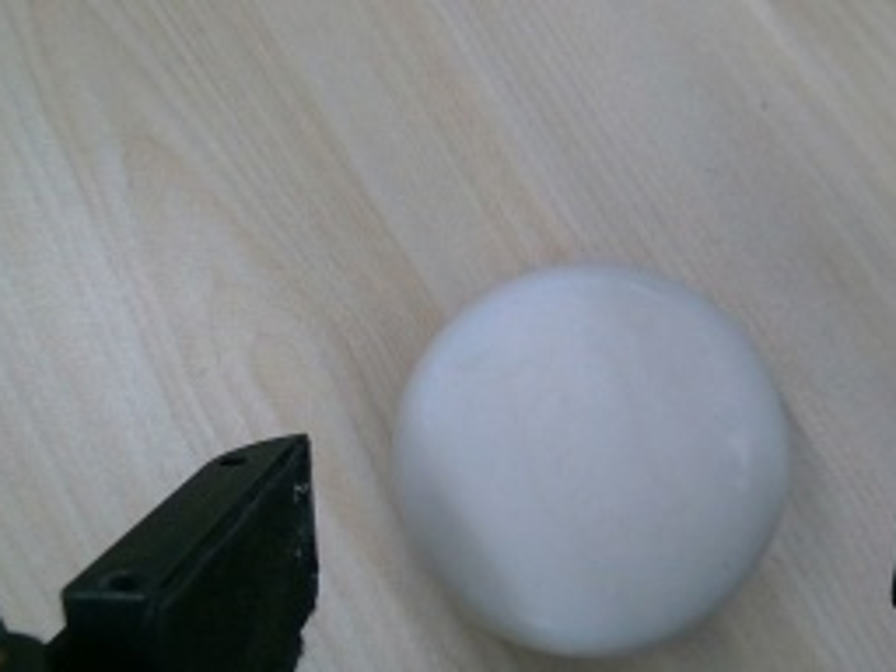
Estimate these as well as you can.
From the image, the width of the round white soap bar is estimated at 2.5 in.
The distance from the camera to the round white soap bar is 4.7 in.
